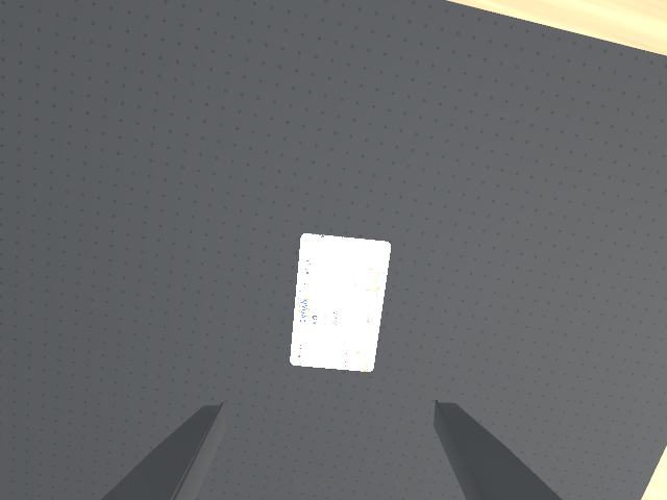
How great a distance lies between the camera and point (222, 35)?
16.3 cm

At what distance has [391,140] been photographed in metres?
0.174

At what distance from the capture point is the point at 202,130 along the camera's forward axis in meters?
0.172

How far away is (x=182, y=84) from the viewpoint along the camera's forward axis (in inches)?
6.57

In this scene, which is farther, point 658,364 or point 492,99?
point 658,364

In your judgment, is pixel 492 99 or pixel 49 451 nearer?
pixel 492 99

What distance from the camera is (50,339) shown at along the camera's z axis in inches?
7.61

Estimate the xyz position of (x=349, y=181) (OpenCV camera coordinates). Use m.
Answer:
(0.009, -0.039, 0.178)

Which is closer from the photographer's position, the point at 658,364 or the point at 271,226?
the point at 271,226

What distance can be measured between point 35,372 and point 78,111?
16.5 centimetres

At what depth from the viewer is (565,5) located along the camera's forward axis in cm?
16.5

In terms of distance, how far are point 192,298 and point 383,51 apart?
179mm

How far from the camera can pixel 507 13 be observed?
0.541 feet

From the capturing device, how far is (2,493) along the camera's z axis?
214 millimetres

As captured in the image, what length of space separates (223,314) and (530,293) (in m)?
0.192

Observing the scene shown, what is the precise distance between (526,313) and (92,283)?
0.269 meters

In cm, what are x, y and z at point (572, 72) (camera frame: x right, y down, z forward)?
(13.1, -9.7, 16.9)
